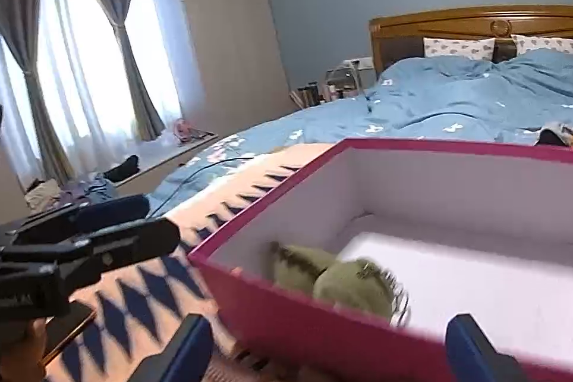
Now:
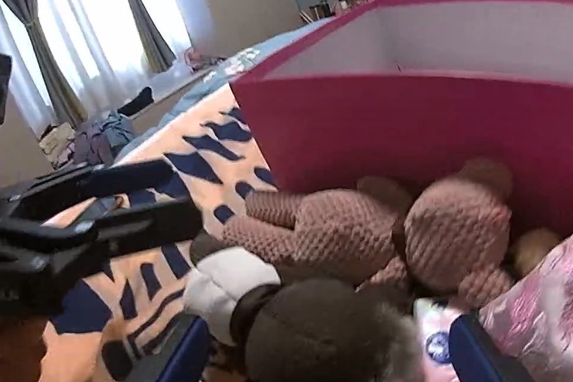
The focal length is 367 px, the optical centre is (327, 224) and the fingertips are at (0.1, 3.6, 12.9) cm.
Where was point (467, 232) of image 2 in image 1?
out of view
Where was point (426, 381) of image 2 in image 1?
out of view
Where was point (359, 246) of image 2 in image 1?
out of view
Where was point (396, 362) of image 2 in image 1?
out of view
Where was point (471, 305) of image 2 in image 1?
out of view
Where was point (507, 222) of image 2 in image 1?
out of view
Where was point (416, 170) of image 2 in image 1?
[349, 374]
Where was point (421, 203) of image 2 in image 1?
out of view
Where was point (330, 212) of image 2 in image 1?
out of view
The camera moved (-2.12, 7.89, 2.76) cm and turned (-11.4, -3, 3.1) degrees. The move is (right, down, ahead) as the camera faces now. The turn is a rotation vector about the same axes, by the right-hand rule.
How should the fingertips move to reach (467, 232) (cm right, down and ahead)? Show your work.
Same point in image 1: out of view, so can't triangulate
Estimated depth ≈ 14.9 cm
Right of the camera ≈ 6.0 cm
Down from the camera ≈ 0.3 cm
Offset = (right, down, depth) - fingertips = (6.0, 0.3, 14.9) - (0.1, 3.6, 12.9) = (5.9, -3.3, 2.0) cm
Between the fingers? no
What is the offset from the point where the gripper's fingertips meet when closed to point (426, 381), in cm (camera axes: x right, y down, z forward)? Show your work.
Same point in image 1: out of view, so can't triangulate
Estimated depth ≈ 13.5 cm
Right of the camera ≈ 4.0 cm
Down from the camera ≈ 6.3 cm
Offset = (right, down, depth) - fingertips = (4.0, 6.3, 13.5) - (0.1, 3.6, 12.9) = (3.9, 2.7, 0.6) cm
Between the fingers? no
